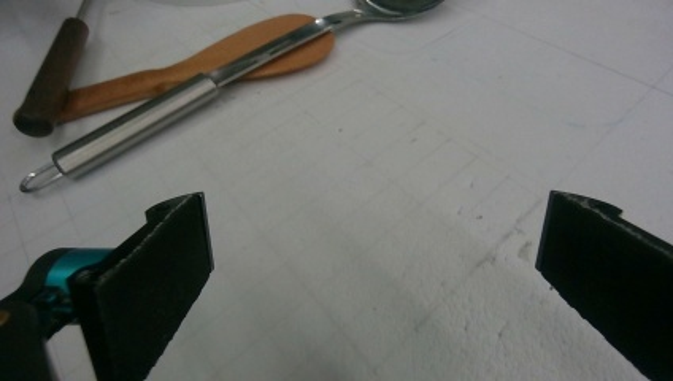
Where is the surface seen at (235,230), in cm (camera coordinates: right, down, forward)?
(-5.0, 2.1, 17.2)

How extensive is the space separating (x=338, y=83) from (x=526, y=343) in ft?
0.605

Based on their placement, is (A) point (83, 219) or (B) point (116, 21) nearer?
(A) point (83, 219)

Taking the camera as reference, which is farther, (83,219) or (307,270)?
(83,219)

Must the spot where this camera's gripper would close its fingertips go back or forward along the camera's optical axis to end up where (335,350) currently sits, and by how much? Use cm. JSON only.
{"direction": "forward", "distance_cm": 2.5}

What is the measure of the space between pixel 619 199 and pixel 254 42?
0.833 feet

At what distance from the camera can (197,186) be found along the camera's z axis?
0.191m

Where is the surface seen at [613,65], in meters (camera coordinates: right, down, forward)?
(0.192, -0.086, 0.238)

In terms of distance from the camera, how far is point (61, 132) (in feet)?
0.730

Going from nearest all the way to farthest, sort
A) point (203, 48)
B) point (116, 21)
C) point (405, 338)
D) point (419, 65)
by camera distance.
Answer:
1. point (405, 338)
2. point (419, 65)
3. point (203, 48)
4. point (116, 21)

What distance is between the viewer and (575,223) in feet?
0.261

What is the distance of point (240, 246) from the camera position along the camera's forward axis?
0.167 m

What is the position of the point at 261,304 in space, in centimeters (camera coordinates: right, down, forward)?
(-3.3, 5.0, 15.0)

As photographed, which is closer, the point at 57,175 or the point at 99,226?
the point at 99,226

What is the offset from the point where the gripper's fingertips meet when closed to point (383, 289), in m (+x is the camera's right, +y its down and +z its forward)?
(0.012, 0.037, 0.039)

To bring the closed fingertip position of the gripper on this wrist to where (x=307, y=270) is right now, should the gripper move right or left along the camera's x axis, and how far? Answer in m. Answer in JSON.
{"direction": "left", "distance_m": 0.022}

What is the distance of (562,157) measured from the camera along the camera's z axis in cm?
19.1

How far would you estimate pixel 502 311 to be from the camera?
0.470 feet

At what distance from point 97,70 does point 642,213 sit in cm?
36.2

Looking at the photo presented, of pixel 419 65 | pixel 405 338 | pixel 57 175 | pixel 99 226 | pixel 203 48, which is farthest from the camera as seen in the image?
pixel 203 48

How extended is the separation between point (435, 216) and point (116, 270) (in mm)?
143

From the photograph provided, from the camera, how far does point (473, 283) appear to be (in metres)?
0.151

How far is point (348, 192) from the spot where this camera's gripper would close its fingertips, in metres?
0.071

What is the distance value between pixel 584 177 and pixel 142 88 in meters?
0.276

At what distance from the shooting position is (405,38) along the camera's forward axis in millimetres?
269

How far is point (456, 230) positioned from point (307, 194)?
0.254 feet

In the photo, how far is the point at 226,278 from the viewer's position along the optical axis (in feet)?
0.518
